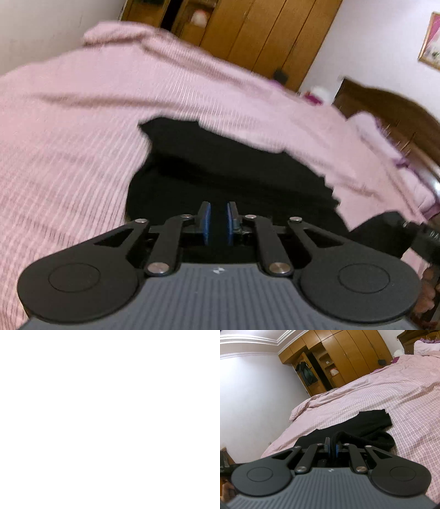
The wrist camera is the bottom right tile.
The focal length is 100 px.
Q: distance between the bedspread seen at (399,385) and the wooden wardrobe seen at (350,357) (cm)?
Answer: ~242.4 cm.
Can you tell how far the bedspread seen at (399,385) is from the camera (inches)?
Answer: ~20.7 in.
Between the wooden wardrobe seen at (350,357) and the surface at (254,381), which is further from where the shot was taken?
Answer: The wooden wardrobe seen at (350,357).
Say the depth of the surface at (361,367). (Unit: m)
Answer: ~2.551 m.
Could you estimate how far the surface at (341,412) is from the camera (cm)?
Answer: ~63.7 cm.
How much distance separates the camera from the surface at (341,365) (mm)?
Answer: ~2646 mm.
